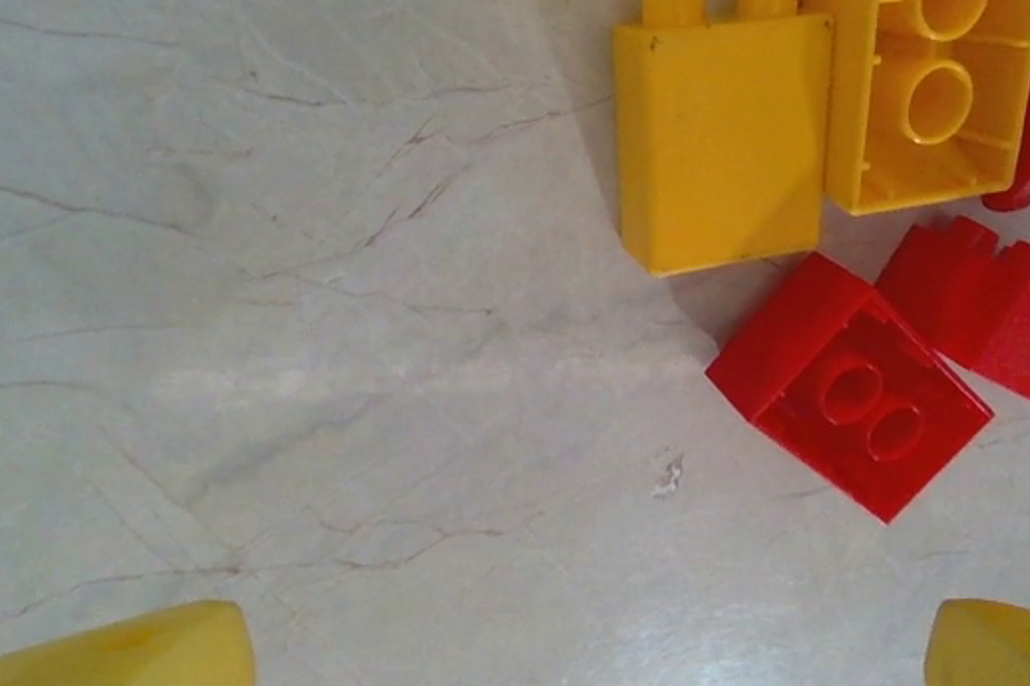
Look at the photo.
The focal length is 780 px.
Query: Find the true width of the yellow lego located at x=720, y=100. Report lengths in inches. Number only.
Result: 1.3
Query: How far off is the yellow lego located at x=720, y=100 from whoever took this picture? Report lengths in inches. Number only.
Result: 4.7
